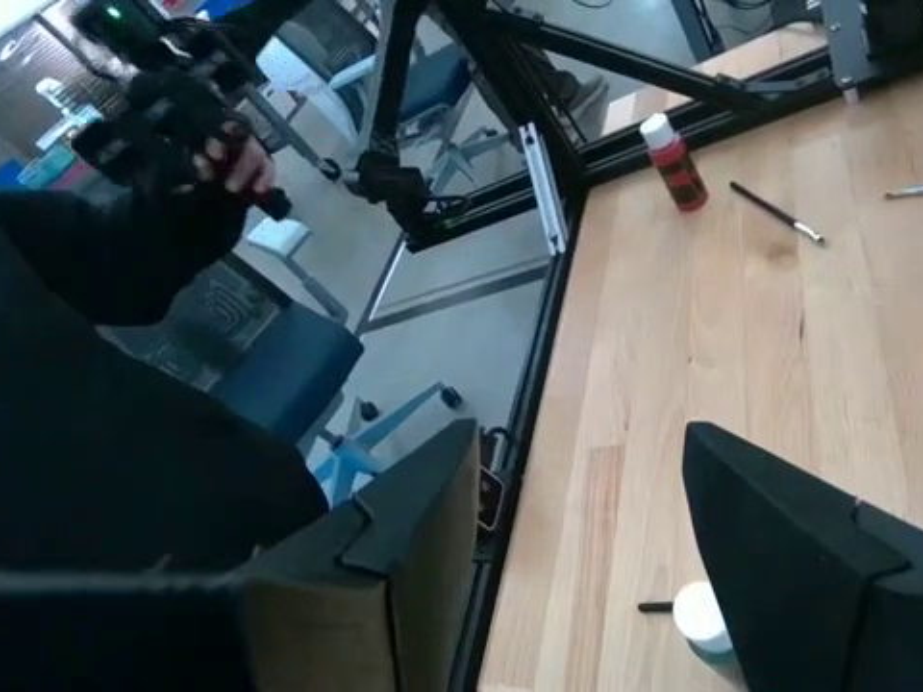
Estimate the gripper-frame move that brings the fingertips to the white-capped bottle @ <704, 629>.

right by 6.8cm / down by 16.3cm / forward by 12.0cm

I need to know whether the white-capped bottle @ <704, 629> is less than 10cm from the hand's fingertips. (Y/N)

N

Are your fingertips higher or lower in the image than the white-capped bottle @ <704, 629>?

higher

